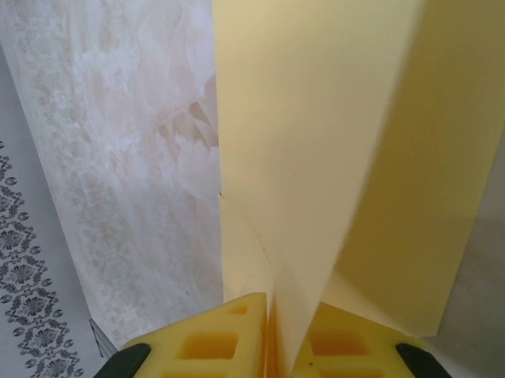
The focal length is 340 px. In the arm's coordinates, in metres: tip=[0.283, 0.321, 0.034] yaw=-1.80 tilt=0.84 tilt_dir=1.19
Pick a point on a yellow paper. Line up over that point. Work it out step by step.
Yellow paper: at (366, 84)
Going straight down, the gripper lands at: (316, 281)
Gap right in the picture ~ 0.012 m
Gap up in the picture ~ 0.060 m
Picture right, in the arm's axes = (cos(yaw), sin(yaw)) = (cos(-1.80), sin(-1.80)) = (-0.227, -0.974)
Picture up, in the arm's axes = (-sin(yaw), cos(yaw)) = (0.974, -0.227)
Move = gap right * picture right + gap up * picture up = 0.012 * (-0.227, -0.974) + 0.060 * (0.974, -0.227) = (0.056, -0.025) m
Goal = tip + move = (0.283, 0.321) + (0.056, -0.025) = (0.339, 0.296) m
Distance to move = sqrt(0.056**2 + (-0.025)**2) = 0.061 m
Lined up to begin with (within 0.02 m)? 0.061 >= 0.02, so no
